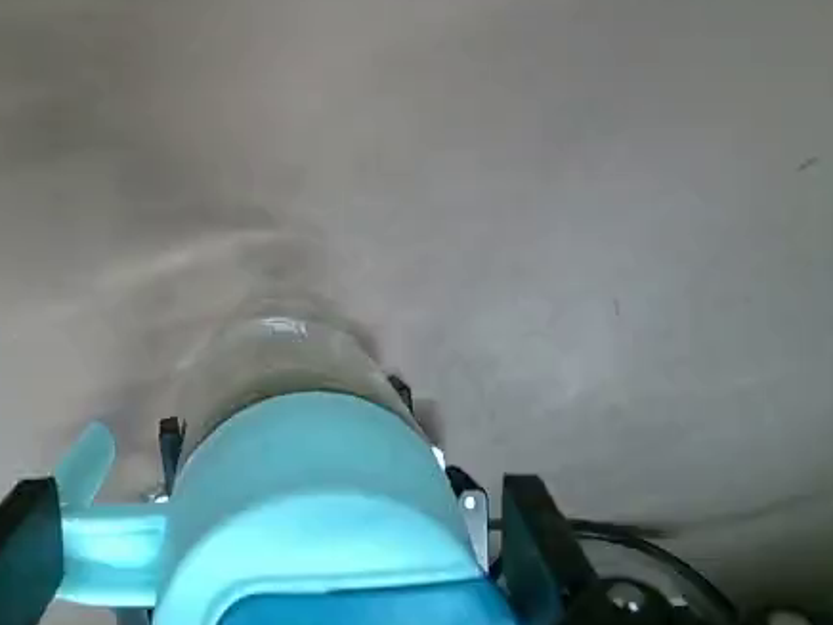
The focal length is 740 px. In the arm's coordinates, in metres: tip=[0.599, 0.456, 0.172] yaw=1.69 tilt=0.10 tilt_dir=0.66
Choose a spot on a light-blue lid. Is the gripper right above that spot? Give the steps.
Light-blue lid: at (325, 524)
Where the gripper would land: (284, 482)
Error right in the image ≈ 0.007 m
Error up in the image ≈ 0.008 m (measured parallel to the ground, though from here the point appears below the landing spot)
Image right, in the arm's axes = (cos(yaw), sin(yaw)) = (cos(1.69), sin(1.69)) = (-0.119, 0.993)
Image up, in the arm's axes = (-sin(yaw), cos(yaw)) = (-0.993, -0.119)
Move = error right × image right + error up × image up = 0.007 × (-0.119, 0.993) + 0.008 × (-0.993, -0.119) = (-0.009, 0.006) m
Target = tip + move = (0.599, 0.456) + (-0.009, 0.006) = (0.590, 0.462) m
Distance to move = √((-0.009)² + 0.006²) = 0.011 m
Lined up (within 0.02 m)? 0.011 < 0.02, so yes
